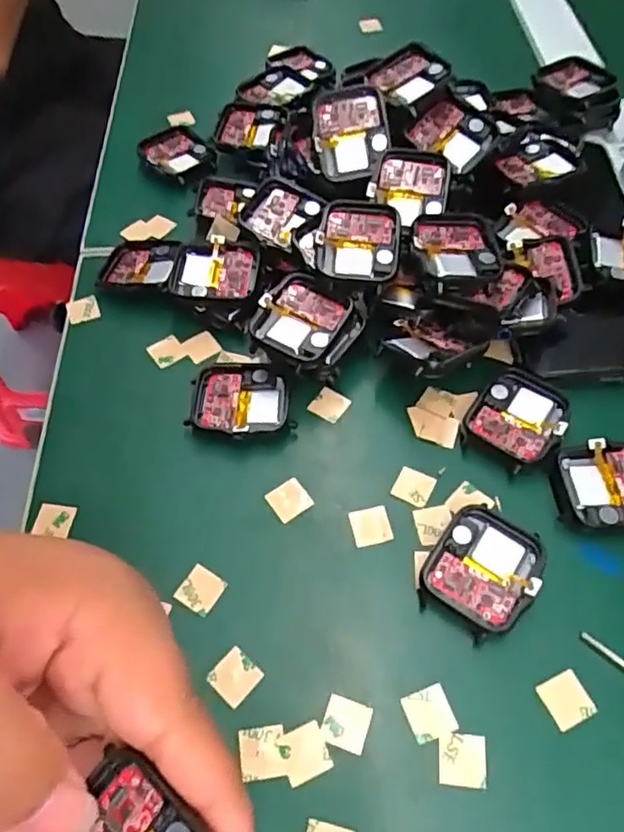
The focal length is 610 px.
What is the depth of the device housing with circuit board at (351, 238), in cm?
28.2
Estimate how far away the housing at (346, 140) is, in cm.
30.8
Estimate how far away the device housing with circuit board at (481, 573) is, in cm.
23.2
